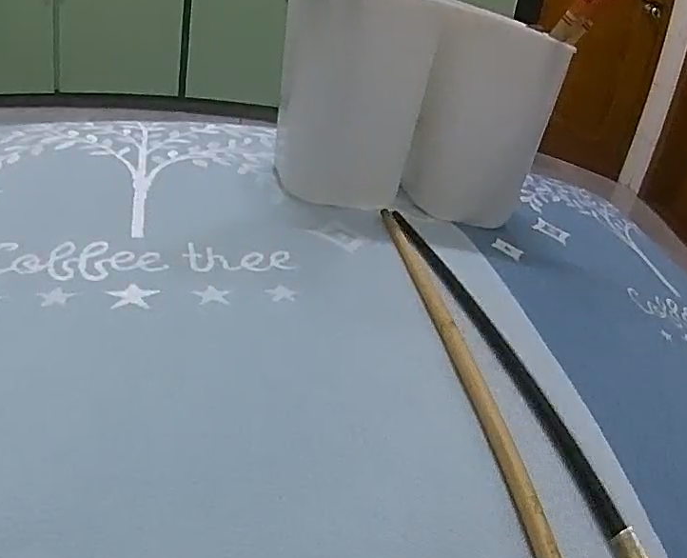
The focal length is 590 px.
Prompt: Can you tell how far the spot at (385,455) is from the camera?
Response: 17.4 cm.

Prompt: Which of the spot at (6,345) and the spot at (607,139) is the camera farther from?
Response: The spot at (607,139).

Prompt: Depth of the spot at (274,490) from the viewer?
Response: 15.2 cm.

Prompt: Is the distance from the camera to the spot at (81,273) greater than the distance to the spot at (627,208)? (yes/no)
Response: No.

